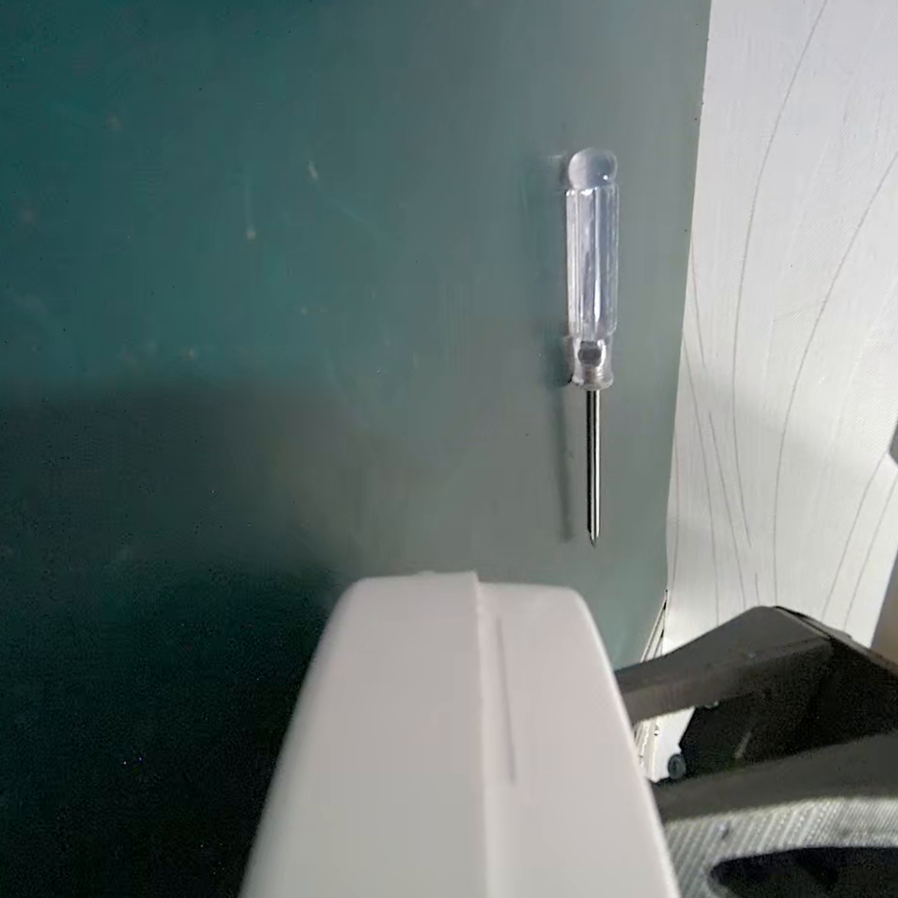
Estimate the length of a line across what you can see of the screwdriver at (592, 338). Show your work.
True span: about 14.8 cm
Edges: (592, 149), (592, 543)
Span in pixels = 543 - 149 = 394 px
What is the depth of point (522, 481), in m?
0.207
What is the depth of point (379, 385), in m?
0.122
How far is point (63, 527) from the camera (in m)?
0.069
